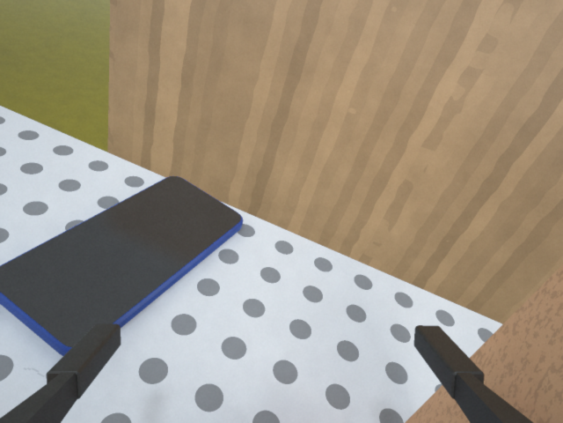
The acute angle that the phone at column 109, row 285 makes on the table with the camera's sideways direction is 59°.
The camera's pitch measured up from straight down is 53°.
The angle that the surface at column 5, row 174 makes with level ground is 0°.
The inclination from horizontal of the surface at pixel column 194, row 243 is 0°.
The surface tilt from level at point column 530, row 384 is 90°.
